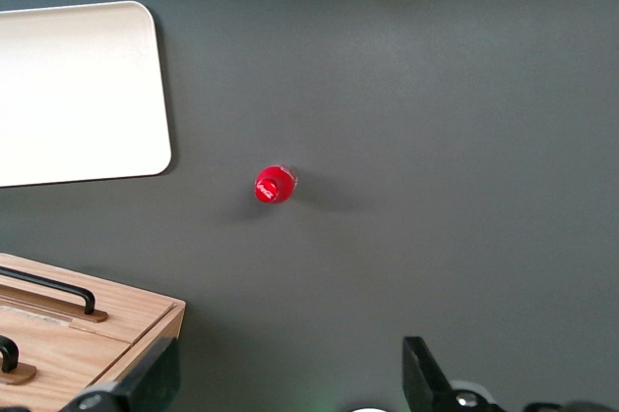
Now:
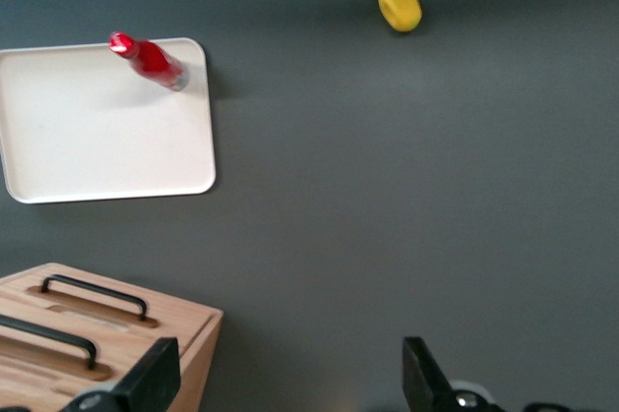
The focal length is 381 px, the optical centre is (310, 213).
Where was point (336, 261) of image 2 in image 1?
[306, 244]
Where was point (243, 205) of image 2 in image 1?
[204, 186]
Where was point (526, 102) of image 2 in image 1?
[511, 65]
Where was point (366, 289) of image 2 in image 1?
[340, 274]
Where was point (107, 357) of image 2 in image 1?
[36, 356]
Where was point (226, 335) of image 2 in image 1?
[191, 327]
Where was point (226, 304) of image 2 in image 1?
[189, 294]
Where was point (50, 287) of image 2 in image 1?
out of view
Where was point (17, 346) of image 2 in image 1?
out of view
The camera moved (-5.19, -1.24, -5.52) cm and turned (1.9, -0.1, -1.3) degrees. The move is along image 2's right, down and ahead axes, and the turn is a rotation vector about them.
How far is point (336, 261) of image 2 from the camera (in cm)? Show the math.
Match in image 1: (306, 244)
Lens distortion: small
Corrected for the turn = (306, 244) rotated by (-1.9, 0.1, 1.3) degrees = (306, 257)
Parallax in x = 306 - 336 = -30 px
Pixels from centre = 306 - 310 = -4 px
Depth = (focal length * move right - pixels from centre * move ahead) / parallax = (381 * (-5.19) - (-4) * (-5.52)) / (-30) = (-1977.39 - 22.08) / (-30) = -1999.47 / (-30) = 66.6 cm
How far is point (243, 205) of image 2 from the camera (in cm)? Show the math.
Match in image 1: (204, 186)
Lens distortion: small
Corrected for the turn = (204, 186) rotated by (-1.9, 0.1, 1.3) degrees = (205, 196)
Parallax in x = 205 - 243 = -38 px
Pixels from centre = 205 - 310 = -105 px
Depth = (focal length * move right - pixels from centre * move ahead) / parallax = (381 * (-5.19) - (-105) * (-5.52)) / (-38) = (-1977.39 - 579.6) / (-38) = -2556.99 / (-38) = 67.3 cm
